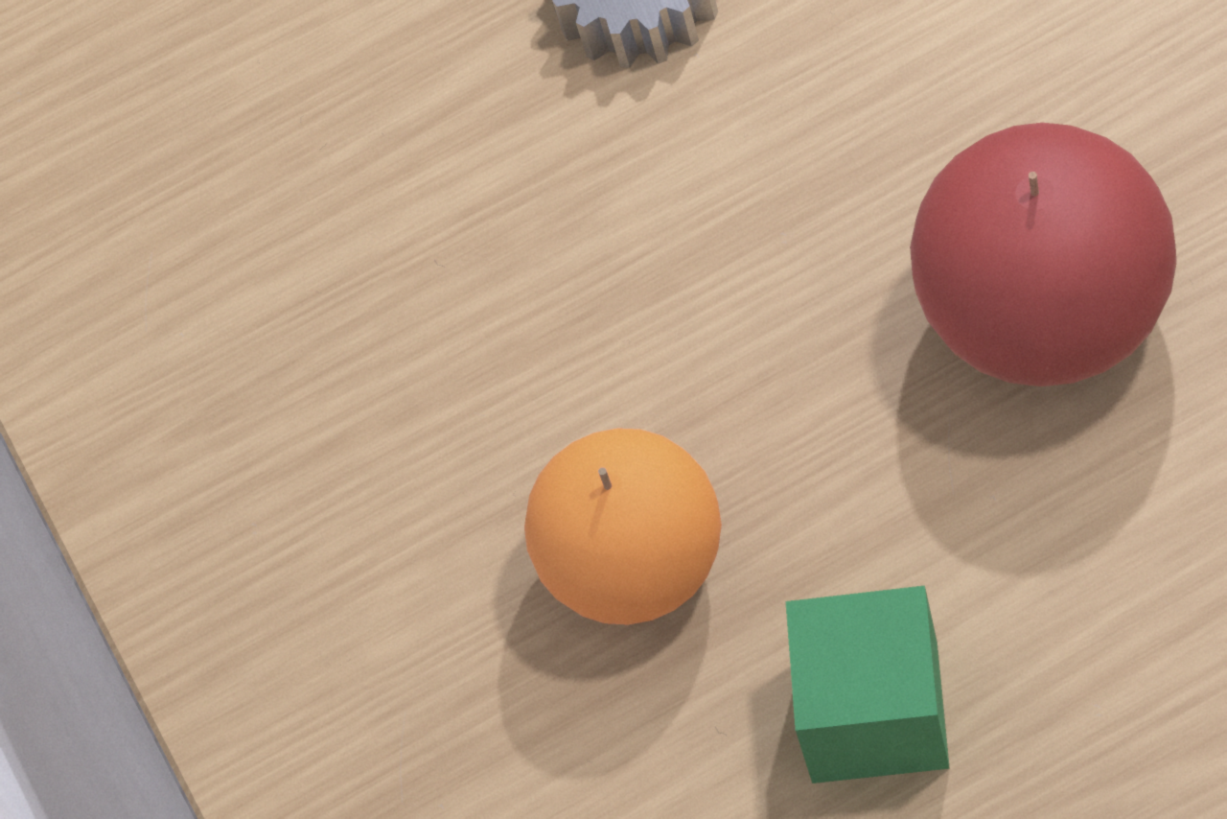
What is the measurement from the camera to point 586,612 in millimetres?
1149

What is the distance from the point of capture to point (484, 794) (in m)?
1.156

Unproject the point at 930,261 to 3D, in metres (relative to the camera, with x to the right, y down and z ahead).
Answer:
(0.096, -0.045, 1.150)

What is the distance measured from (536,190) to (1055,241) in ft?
0.661

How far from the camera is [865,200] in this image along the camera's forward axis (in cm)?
123.0

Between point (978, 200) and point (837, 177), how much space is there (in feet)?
0.342

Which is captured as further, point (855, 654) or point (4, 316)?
point (4, 316)

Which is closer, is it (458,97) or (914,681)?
(914,681)

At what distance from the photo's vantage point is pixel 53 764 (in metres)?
1.398

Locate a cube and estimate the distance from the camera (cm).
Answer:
[867, 685], 110.6 cm

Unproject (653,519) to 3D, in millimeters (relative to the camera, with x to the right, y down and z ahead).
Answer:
(12, 33, 1132)

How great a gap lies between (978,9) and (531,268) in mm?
172

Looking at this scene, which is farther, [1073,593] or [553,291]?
[553,291]

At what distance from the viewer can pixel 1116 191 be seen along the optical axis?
3.732ft

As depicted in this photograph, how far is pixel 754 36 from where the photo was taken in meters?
1.267

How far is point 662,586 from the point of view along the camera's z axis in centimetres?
113.8

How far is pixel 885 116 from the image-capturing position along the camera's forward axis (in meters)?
1.244
